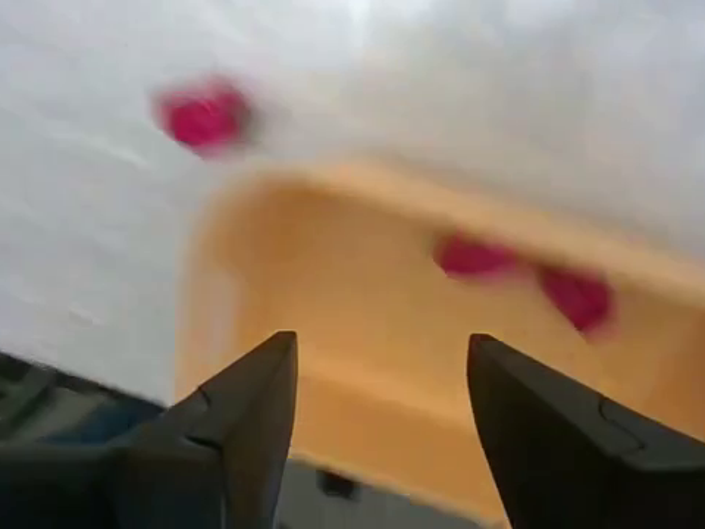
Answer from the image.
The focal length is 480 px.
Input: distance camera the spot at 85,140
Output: About 22.8 cm.
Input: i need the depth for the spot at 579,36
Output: About 17.3 cm.
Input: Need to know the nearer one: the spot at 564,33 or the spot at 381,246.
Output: The spot at 564,33.
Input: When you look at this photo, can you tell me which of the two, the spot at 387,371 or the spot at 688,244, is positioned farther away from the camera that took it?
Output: The spot at 387,371.
